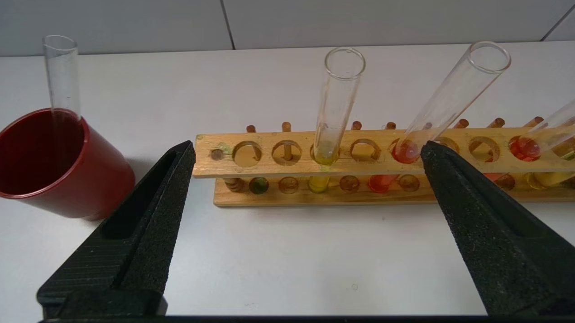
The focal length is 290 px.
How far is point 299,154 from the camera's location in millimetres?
234

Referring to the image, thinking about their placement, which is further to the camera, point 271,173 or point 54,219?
point 54,219

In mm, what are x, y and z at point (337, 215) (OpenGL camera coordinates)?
(51, -55, -298)

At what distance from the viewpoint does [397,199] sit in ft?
0.957

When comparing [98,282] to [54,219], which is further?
[54,219]

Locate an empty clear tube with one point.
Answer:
(62, 76)

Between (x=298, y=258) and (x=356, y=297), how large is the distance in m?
0.062

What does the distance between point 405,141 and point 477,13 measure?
26.0cm

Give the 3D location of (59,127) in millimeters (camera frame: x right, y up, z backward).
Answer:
(-191, 29, -241)

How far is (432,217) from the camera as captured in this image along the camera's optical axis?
0.294 meters

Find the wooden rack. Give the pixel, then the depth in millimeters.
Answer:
(374, 168), 227 millimeters

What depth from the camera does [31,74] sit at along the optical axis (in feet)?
1.295

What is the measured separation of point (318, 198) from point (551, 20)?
0.378 meters

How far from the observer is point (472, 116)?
34.7 cm

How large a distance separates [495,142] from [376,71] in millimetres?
187

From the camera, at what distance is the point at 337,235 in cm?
28.9

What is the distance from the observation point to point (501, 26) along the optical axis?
0.374 metres

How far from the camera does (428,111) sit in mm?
179

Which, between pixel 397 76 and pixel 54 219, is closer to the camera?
pixel 54 219
